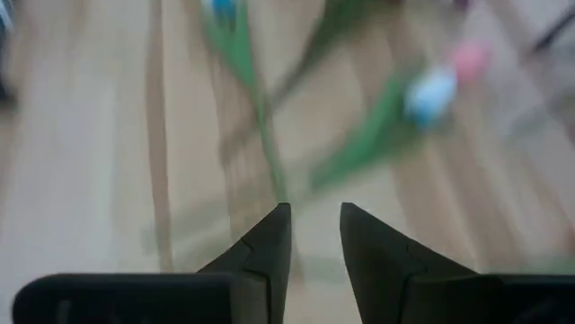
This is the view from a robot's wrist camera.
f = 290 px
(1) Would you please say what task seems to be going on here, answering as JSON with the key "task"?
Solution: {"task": "apparently reaching towards flower-like objects on a table, perhaps to pick one up"}
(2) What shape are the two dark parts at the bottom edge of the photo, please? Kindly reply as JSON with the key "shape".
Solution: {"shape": "angular, tapering to points that face each other"}
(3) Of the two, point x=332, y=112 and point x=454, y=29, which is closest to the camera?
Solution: point x=332, y=112
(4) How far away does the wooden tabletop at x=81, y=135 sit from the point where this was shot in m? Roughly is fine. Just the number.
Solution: 0.24
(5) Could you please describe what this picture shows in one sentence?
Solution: A blurry view past two black gripper fingers shows green, flower-like objects with blue, white and pink tips lying on a striped, light wooden surface.
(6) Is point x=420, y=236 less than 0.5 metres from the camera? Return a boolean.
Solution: True
